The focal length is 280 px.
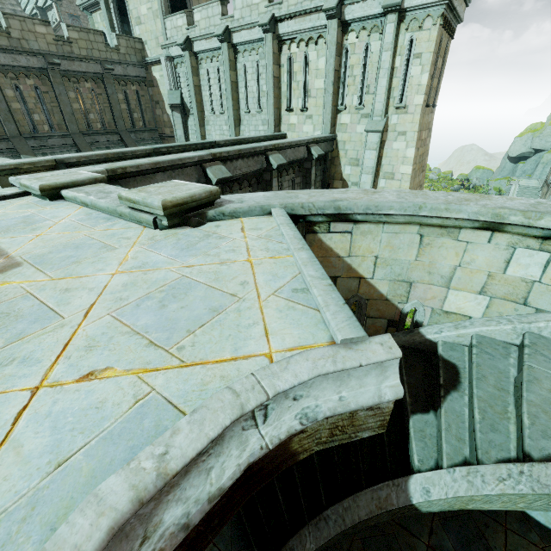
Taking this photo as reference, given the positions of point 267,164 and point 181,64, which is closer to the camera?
point 267,164

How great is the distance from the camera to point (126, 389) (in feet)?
4.67

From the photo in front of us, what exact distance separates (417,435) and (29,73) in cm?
2438

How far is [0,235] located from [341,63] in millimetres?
15516

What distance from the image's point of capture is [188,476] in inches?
43.9

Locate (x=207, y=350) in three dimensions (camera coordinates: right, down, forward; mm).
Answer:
(-409, 450, 1647)

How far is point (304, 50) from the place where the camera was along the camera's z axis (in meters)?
14.1

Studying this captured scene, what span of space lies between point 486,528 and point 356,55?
16.7 meters

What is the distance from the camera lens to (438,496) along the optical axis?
254cm

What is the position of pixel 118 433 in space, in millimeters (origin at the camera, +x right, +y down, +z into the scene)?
(-700, 704, 1228)

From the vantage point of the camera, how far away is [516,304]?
3.90m

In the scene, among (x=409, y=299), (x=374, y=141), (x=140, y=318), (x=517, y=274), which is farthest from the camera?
(x=374, y=141)

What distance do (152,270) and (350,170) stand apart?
583 inches

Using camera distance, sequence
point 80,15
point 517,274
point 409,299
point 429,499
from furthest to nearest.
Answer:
point 80,15 → point 409,299 → point 517,274 → point 429,499

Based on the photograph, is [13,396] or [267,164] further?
[267,164]

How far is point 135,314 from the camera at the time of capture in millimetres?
1967

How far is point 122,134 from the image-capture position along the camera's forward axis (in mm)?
20297

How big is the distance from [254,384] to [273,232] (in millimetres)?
2200

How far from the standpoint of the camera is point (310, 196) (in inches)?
163

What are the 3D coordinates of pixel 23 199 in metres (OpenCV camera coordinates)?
(-4.51, -1.36, 4.93)

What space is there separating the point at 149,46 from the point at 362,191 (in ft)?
78.4

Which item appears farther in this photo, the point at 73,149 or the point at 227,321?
the point at 73,149

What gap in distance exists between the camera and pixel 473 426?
9.58 ft
